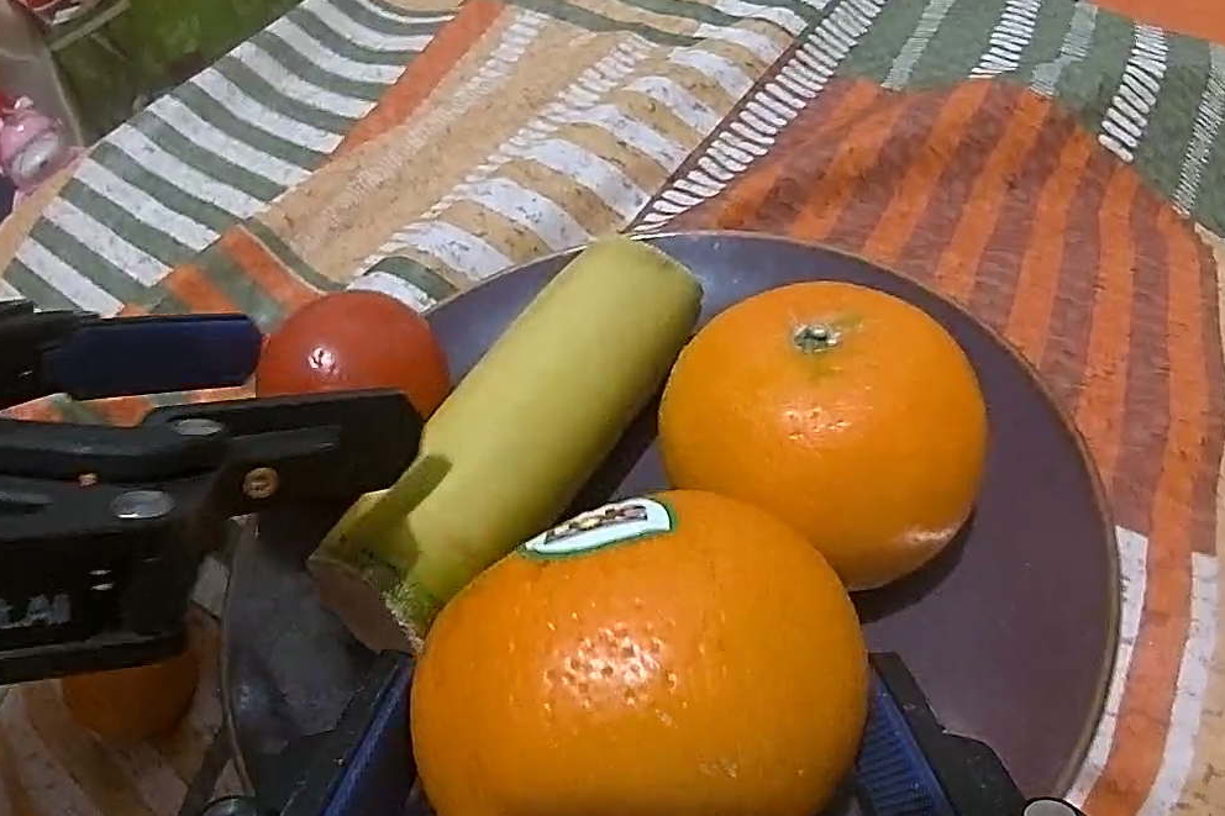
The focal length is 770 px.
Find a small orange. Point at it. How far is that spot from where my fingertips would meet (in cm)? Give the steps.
Where the fingertips would meet: at (639, 691), depth ≈ 12.9 cm
Small orange: at (830, 405), depth ≈ 12.6 cm
Ahead = object depth - fingertip depth = 12.6 - 12.9 = -0.3 cm
Right of the fingertips ≈ 3.2 cm
Down from the fingertips ≈ -4.9 cm
Total distance = √(ahead² + right² + down²) = √((-0.3)² + 3.2² + (-4.9)²) = 5.9 cm
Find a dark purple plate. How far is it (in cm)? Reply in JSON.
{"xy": [1009, 628], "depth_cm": 13.1}
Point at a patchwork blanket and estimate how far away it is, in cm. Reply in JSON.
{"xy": [1057, 88], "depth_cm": 22.7}
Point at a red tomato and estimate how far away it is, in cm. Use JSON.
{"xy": [350, 338], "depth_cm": 16.0}
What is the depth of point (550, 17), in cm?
32.8
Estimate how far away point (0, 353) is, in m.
0.12
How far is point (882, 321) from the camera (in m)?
0.13
